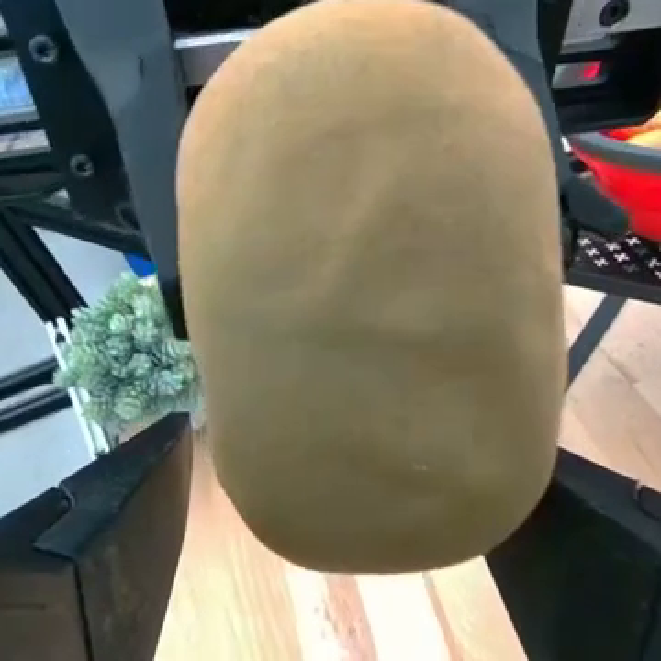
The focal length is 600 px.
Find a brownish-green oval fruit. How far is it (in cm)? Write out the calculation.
Position in the image: (373, 274)
Edges: (183, 295), (561, 275)
Size in pixels = √((561 - 183)² + (295 - 275)²) = 379 px
Physical size ≈ 4.3 cm
Distance = focal length × physical size / size in pixels = 600 × 4.3 / 379 = 6.8 cm
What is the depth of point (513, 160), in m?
0.062
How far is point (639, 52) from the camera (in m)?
0.139
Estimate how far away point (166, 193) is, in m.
0.080
